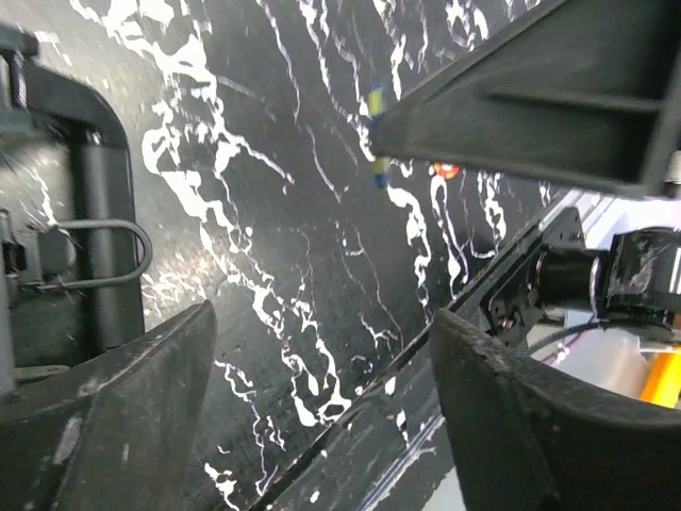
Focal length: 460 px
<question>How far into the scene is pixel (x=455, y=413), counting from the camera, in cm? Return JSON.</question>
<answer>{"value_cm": 11.9}</answer>
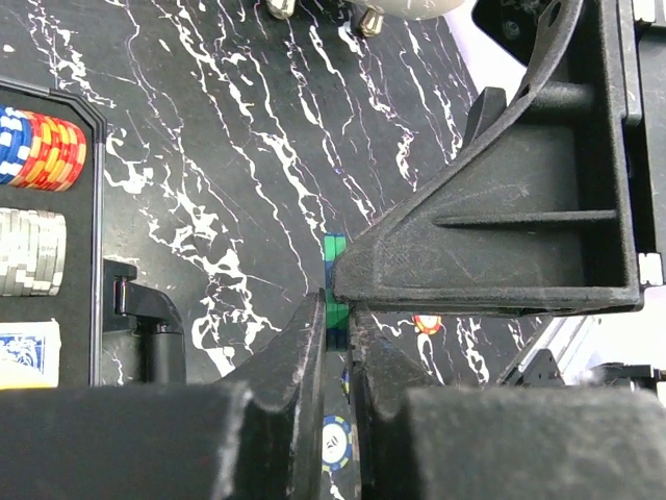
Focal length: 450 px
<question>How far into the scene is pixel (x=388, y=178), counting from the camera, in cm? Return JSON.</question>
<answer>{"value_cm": 46.9}</answer>
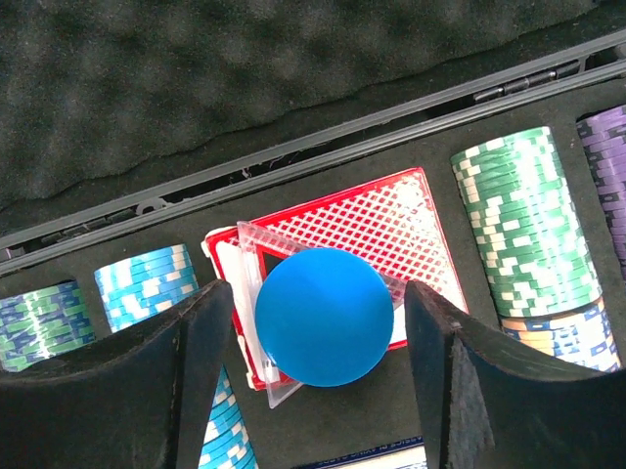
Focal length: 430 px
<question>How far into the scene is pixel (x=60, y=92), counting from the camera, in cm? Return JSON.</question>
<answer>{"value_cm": 16.6}</answer>
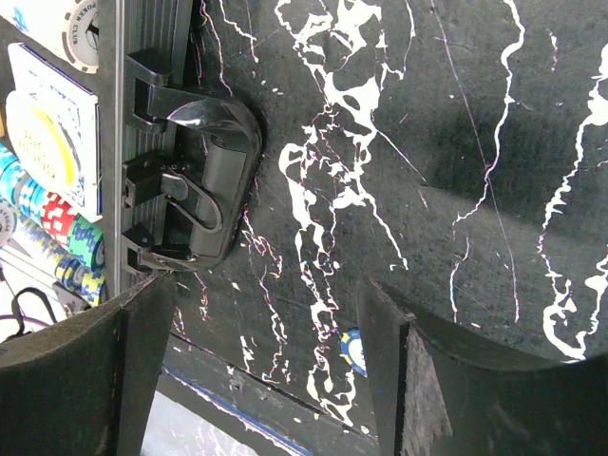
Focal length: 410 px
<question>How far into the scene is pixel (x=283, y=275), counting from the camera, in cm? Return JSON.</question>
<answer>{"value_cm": 27.2}</answer>
